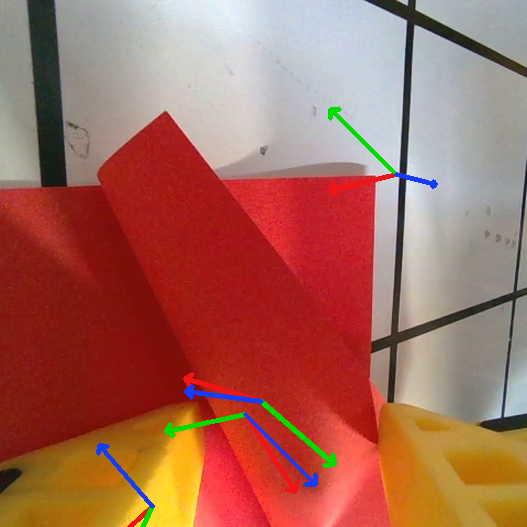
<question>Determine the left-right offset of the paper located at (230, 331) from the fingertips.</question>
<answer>My estimate is 0.011 metres left.</answer>
